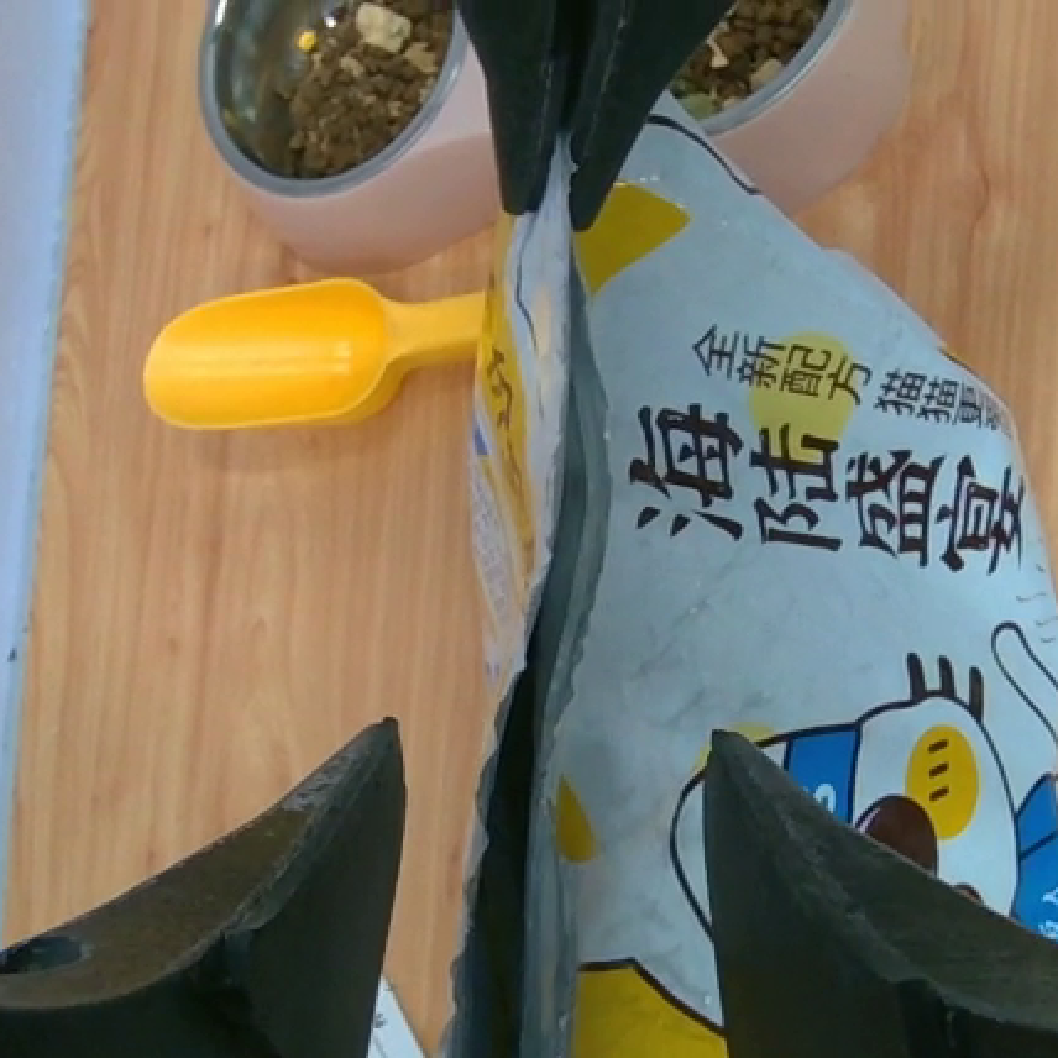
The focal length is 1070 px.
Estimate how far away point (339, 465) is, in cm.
49.1
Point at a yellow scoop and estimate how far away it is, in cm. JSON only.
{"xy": [283, 357], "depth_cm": 44.8}
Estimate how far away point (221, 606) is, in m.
0.51
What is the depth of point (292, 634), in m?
0.50
